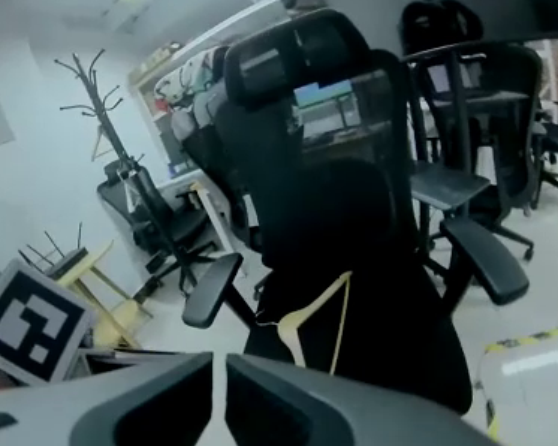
which is nearer, the spot at (255, 99) or the spot at (115, 237)
The spot at (255, 99).
which is nearer, the spot at (406, 95) or the spot at (114, 169)
The spot at (406, 95).
which is nearer, the spot at (54, 115) or the spot at (211, 117)
The spot at (211, 117).
What is the distance between the spot at (377, 107) and the spot at (406, 95), measured point to point?
0.084 meters.
Please report the distance between the lens and the spot at (377, 107).
0.532 meters.
